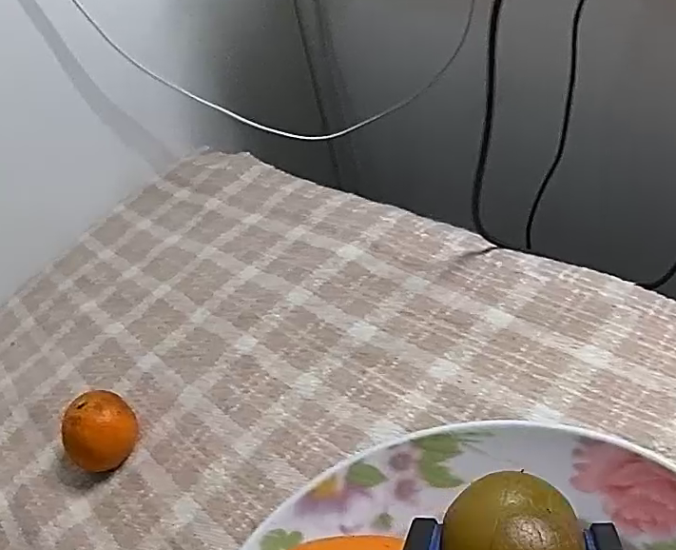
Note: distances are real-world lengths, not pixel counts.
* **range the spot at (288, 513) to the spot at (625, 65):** 32.5 centimetres.
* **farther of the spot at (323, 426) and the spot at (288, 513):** The spot at (323, 426).
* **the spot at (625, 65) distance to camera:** 32.7 centimetres.
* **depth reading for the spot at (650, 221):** 37.0 centimetres.
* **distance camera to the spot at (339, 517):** 17.6 centimetres.
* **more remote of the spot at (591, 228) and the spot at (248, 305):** The spot at (591, 228).
